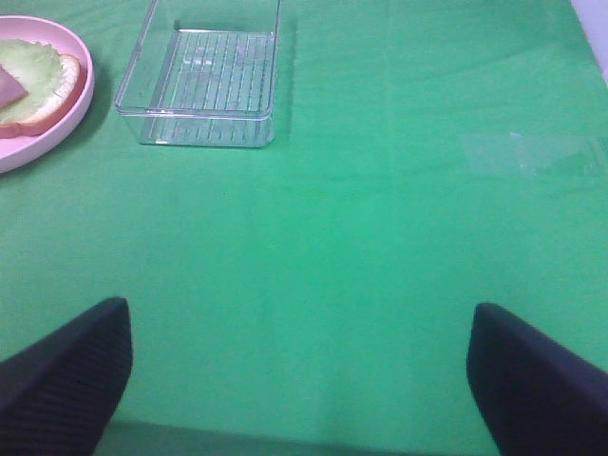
Give me the direct distance from point (x=313, y=207) to point (x=105, y=255). (in inches) Number only.

6.5

Could you estimate how far point (x=257, y=322) is from the camera in inches? Number only.

13.3

What is the depth value of point (x=313, y=207) in inches? Number only.

15.5

depth from camera for point (x=181, y=122)
(in inches) Number only.

16.5

What's the depth to point (x=381, y=148) in inches? Number only.

16.9

How far does point (x=105, y=255) lie from the point of view of this shot in inches? Number only.

14.5

Looking at this photo, what's the depth of point (x=478, y=185) in inches? Number only.

15.9

What distance separates point (x=365, y=421) from the camera in inches? Number only.

11.8

